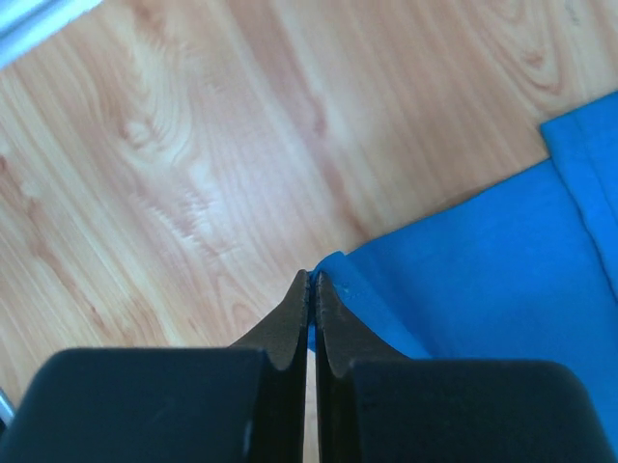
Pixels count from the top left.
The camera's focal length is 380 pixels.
Question: Distance of pixel 535,434 from the lens in inches?
Answer: 1.1 inches.

Question: how far is pixel 599,83 from pixel 510,84 in real life
Report lengths in inches.
Answer: 1.7 inches.

Question: What's the depth to pixel 420,19 in inches?
Answer: 7.5 inches.

Question: Camera distance of pixel 327,170 in inches?
Answer: 8.0 inches.

Question: Say how far pixel 420,19 is from pixel 26,141. Report lengths in inches.
Answer: 8.9 inches.

Question: depth check: pixel 599,83 beyond pixel 24,349?
Answer: Nope.

Question: Find the distance between pixel 510,84 and the camera. Report lengths in inches.
Answer: 7.6 inches.

